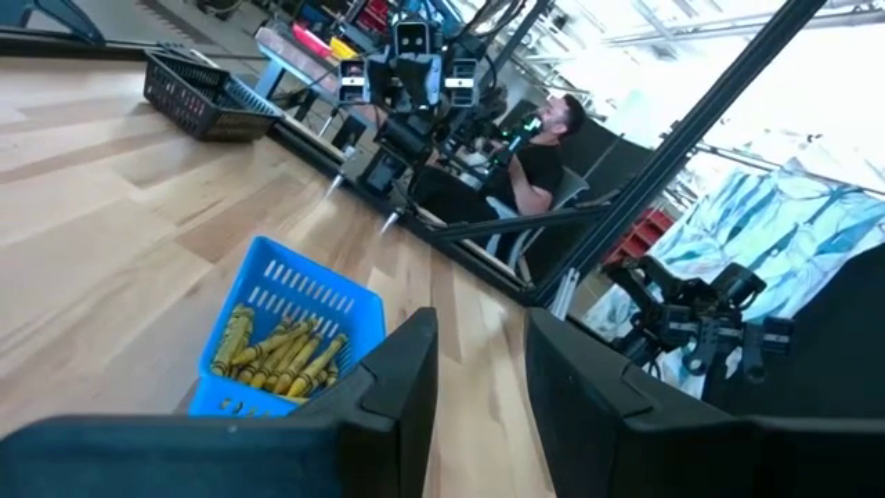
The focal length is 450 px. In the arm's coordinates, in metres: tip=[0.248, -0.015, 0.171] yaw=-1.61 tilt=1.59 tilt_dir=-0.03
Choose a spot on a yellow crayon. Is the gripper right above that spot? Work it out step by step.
Yellow crayon: at (302, 385)
Where the gripper would land: below the picture
Error right in the picture ≈ -0.012 m
Error up in the picture ≈ 0.163 m
Picture right, in the arm's axes = (cos(yaw), sin(yaw)) = (cos(-1.61), sin(-1.61)) = (-0.039, -0.999)
Picture up, in the arm's axes = (-sin(yaw), cos(yaw)) = (0.999, -0.039)
Move = error right · picture right + error up · picture up = -0.012 · (-0.039, -0.999) + 0.163 · (0.999, -0.039) = (0.163, 0.006) m
Goal = tip + move = (0.248, -0.015) + (0.163, 0.006) = (0.411, -0.009) m
Length of the move = √(0.163² + 0.006²) = 0.163 m
Lined up (within 0.02 m)? 0.163 ≥ 0.02, so no
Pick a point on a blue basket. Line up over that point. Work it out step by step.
Blue basket: at (284, 285)
Where the gripper would land: below the picture
Error right in the picture ≈ -0.063 m
Error up in the picture ≈ 0.232 m
Picture right, in the arm's axes = (cos(yaw), sin(yaw)) = (cos(-1.61), sin(-1.61)) = (-0.039, -0.999)
Picture up, in the arm's axes = (-sin(yaw), cos(yaw)) = (0.999, -0.039)
Move = error right · picture right + error up · picture up = -0.063 · (-0.039, -0.999) + 0.232 · (0.999, -0.039) = (0.234, 0.054) m
Goal = tip + move = (0.248, -0.015) + (0.234, 0.054) = (0.482, 0.039) m
Length of the move = √(0.234² + 0.054²) = 0.240 m
Lined up already (within 0.02 m)? 0.240 ≥ 0.02, so no
